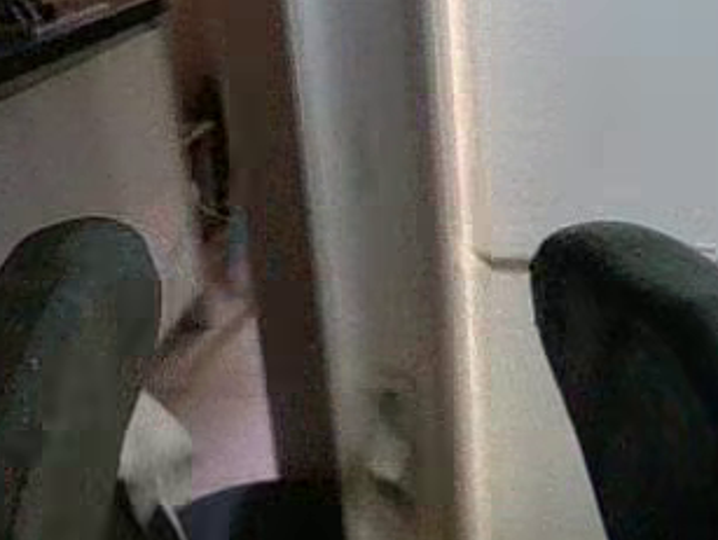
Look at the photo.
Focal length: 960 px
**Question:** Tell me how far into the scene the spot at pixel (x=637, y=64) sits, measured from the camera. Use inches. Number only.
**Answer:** 11.1

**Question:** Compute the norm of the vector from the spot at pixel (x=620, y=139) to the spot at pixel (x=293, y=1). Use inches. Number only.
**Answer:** 4.2

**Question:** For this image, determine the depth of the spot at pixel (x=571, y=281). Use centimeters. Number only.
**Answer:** 9.8

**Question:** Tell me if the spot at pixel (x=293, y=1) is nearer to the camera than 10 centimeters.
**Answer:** No.

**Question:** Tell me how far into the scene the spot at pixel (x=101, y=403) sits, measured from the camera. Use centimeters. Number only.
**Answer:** 8.1

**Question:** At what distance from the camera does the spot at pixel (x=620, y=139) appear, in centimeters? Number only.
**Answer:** 29.3

